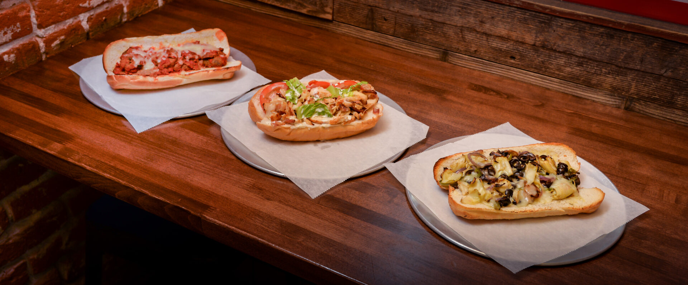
estimated depth of the round metal plate at pixel (563, 259) - 0.701 m
distance from the toasted bread roll at pixel (515, 183) to the round metal plate at pixel (563, 259) - 0.117 m
camera-to-white parchment paper at pixel (515, 232) distance - 0.733 m
Euclidean the surface at (616, 82)–the white parchment paper at pixel (515, 232) - 0.471 m
